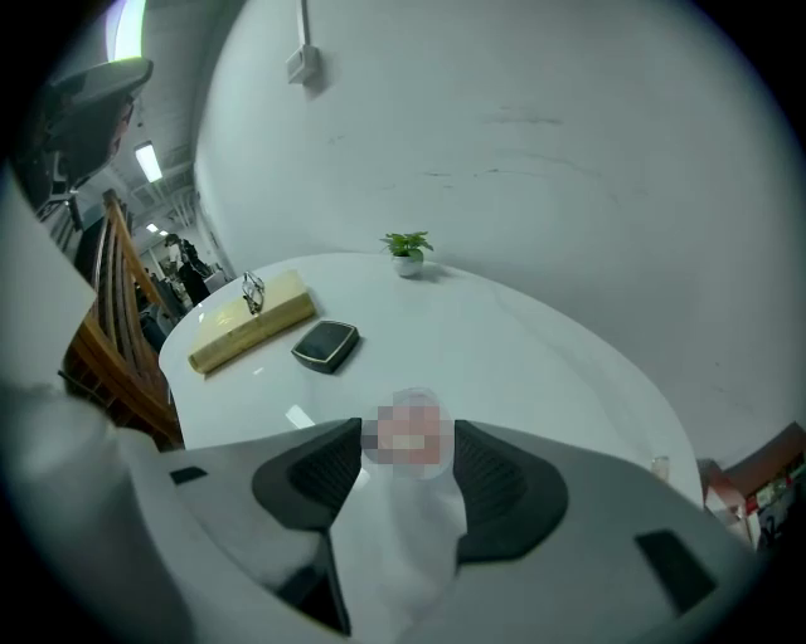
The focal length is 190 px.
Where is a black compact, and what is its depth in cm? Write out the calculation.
Pixel: (325, 346)
Endpoints: (307, 367), (345, 323)
Apparent size = sqrt((345 - 307)^2 + (367 - 323)^2) = 58 px
Actual size: about 7.1 cm
Distance = focal length * actual size / apparent size = 190 * 7.1 / 58 = 23.3 cm
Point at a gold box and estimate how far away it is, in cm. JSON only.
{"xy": [253, 326], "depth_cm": 24.9}
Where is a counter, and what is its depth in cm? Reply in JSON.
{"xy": [542, 366], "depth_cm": 17.3}
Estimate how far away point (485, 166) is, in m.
0.24
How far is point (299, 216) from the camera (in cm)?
60.9
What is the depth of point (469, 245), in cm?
34.1
